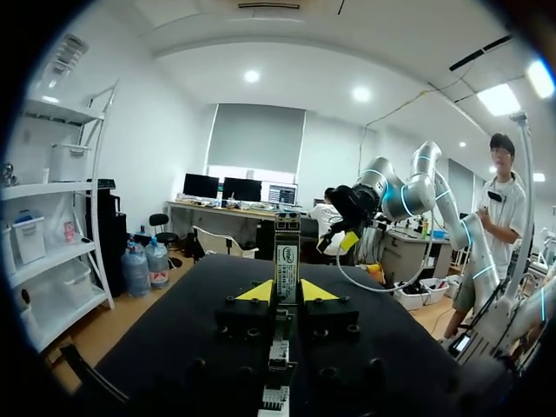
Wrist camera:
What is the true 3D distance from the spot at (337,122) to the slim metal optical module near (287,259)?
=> 340 cm.
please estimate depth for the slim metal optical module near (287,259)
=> 11 cm.
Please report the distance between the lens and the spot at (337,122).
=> 293 cm.
